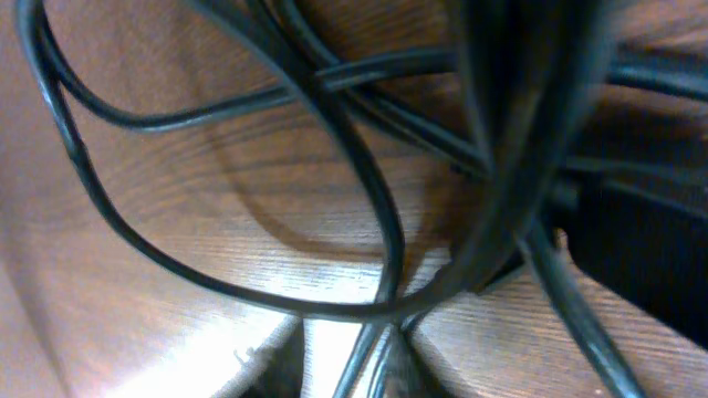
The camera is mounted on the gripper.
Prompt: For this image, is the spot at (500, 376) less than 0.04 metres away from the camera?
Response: No.

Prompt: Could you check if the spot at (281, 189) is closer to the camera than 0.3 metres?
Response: Yes.

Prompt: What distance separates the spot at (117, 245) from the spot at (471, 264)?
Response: Around 0.261 metres.

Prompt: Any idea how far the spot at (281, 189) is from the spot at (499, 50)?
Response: Around 0.088 metres.

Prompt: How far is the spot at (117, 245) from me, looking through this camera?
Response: Around 0.258 metres.

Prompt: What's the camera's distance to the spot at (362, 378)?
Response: Around 0.139 metres.

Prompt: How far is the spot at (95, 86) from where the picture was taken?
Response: Around 0.201 metres.

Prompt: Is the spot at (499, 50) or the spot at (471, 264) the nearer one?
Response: The spot at (499, 50).

